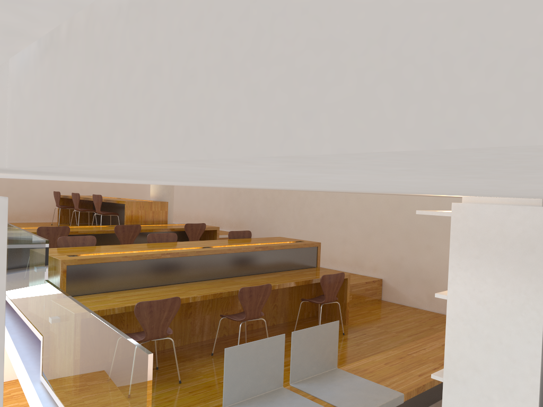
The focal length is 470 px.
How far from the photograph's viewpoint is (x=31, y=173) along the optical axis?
627 millimetres

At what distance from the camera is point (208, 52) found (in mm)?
197

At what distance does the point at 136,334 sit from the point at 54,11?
3756 millimetres

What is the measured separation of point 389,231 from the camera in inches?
270

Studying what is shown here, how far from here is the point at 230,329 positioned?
5.00 m

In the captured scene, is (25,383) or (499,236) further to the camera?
(25,383)

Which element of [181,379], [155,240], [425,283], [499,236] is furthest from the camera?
[425,283]

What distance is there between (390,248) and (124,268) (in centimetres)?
403

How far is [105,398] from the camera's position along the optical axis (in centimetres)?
260

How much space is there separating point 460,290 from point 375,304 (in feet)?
16.4

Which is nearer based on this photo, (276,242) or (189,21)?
(189,21)

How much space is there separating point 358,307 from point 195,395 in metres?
3.43

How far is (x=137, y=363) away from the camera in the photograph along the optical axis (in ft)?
7.44

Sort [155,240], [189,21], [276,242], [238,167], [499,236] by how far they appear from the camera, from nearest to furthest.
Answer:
[189,21] → [238,167] → [499,236] → [155,240] → [276,242]

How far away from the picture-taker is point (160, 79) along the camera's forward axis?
23cm

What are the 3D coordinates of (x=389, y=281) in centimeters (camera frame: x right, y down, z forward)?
(172, 113, 686)

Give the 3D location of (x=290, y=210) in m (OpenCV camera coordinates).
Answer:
(0.34, 0.13, 8.38)

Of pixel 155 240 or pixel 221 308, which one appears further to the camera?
pixel 155 240

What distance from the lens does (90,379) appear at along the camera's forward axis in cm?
281

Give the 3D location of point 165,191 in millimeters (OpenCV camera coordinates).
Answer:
(-1917, -215, 8478)

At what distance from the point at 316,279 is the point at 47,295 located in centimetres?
270

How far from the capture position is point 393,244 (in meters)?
6.81

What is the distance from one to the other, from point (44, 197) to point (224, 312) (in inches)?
273
